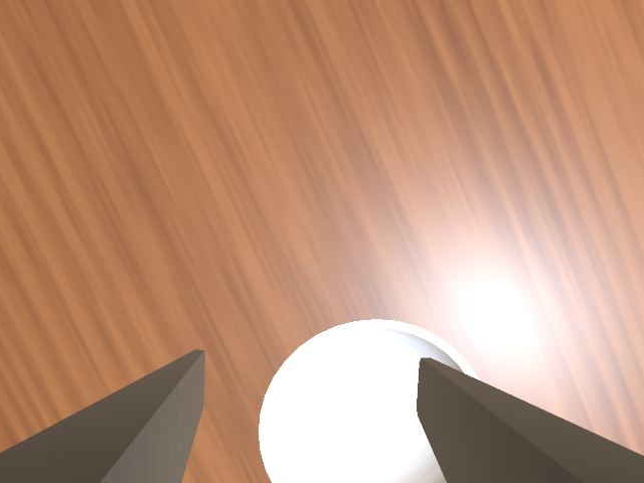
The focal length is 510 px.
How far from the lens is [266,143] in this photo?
0.19m

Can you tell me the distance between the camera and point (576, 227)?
20.1cm

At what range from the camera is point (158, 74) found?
18.5cm

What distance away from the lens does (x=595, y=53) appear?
0.637 feet

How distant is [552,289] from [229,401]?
5.19 inches

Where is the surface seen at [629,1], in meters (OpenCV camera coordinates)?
(0.110, -0.086, 0.193)

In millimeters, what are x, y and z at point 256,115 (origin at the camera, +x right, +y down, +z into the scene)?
(-24, -47, 189)

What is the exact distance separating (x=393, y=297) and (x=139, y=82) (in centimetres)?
12.4

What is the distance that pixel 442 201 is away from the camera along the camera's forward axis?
197 mm

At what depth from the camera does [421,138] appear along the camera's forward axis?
7.62 inches

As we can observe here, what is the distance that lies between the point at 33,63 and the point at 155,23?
0.155ft

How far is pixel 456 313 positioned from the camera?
202 millimetres

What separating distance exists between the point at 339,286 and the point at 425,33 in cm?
9.8

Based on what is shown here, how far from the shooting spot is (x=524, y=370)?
0.21 meters
